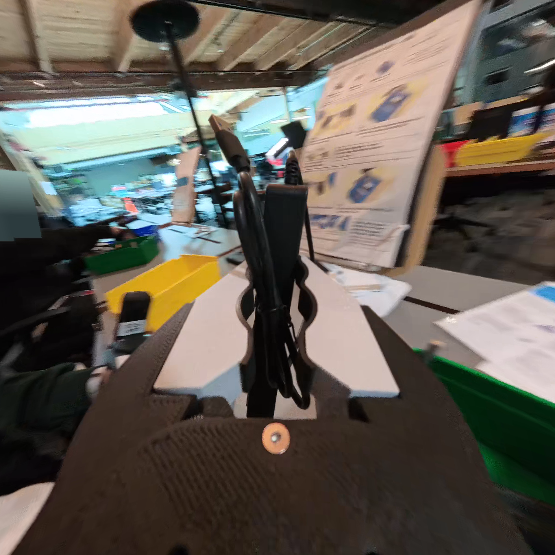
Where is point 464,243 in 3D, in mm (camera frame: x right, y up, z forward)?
(1715, 315, 2140)

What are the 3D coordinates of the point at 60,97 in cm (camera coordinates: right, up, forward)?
(-423.7, 350.4, 454.2)

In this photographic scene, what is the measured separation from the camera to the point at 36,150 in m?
4.756

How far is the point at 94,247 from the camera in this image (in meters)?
1.165

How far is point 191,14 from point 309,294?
2.078 m

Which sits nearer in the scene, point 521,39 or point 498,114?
point 498,114

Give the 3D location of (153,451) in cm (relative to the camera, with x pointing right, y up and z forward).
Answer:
(-2.5, -3.6, 4.8)

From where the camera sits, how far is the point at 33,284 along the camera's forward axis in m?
1.019

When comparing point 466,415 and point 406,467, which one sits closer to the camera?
point 406,467

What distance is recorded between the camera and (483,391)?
263 millimetres

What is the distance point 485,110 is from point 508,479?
2756 mm

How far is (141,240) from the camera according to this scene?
1.331 meters

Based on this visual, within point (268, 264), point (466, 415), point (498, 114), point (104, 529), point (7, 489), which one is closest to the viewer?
point (104, 529)

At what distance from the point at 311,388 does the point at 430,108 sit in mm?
497

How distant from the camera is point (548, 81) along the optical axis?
2896 mm

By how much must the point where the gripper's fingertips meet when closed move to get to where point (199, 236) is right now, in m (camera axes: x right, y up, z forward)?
(-0.486, 0.242, 1.307)

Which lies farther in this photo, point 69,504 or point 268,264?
point 268,264

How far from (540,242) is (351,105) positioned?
2.444 metres

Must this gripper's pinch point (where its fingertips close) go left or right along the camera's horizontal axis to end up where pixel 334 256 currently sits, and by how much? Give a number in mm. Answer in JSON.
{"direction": "right", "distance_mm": 121}

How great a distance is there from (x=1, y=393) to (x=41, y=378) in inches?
2.06

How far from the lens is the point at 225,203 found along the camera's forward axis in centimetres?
324.9

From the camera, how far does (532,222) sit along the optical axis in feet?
7.288

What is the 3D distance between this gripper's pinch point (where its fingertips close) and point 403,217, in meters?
0.343

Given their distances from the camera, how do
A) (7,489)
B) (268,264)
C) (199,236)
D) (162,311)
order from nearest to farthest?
1. (268,264)
2. (7,489)
3. (162,311)
4. (199,236)

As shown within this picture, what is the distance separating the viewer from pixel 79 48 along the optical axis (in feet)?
13.677

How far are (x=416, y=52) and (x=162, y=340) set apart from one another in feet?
2.014

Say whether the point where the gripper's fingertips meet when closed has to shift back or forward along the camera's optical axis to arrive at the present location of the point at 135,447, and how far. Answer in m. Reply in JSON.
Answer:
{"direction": "back", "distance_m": 0.101}
